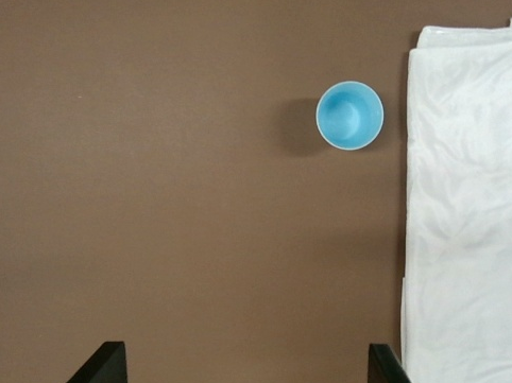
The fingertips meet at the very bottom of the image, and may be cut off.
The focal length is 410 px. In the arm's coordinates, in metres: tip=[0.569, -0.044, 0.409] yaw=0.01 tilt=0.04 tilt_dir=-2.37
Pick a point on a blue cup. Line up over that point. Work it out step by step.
Blue cup: at (351, 114)
Where the gripper would land: (274, 225)
Error right in the picture ≈ 0.105 m
Error up in the picture ≈ 0.149 m
Picture right, in the arm's axes = (cos(yaw), sin(yaw)) = (cos(0.01), sin(0.01)) = (1.000, 0.010)
Picture up, in the arm's axes = (-sin(yaw), cos(yaw)) = (-0.010, 1.000)
Move = error right * picture right + error up * picture up = 0.105 * (1.000, 0.010) + 0.149 * (-0.010, 1.000) = (0.104, 0.150) m
Target = tip + move = (0.569, -0.044) + (0.104, 0.150) = (0.673, 0.106) m
Length of the move = sqrt(0.104^2 + 0.150^2) = 0.183 m
Lined up to begin with (within 0.02 m)? 0.183 >= 0.02, so no
